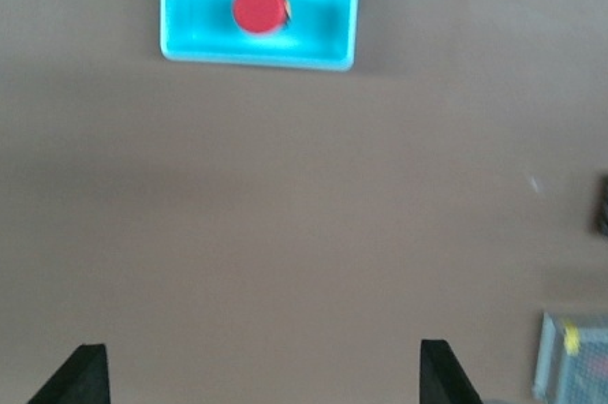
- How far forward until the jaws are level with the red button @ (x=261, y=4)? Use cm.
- Approx. 23.0 cm.
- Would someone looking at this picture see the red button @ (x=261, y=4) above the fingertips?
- Yes.
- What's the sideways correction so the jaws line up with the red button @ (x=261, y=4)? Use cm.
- Left: 1.8 cm.
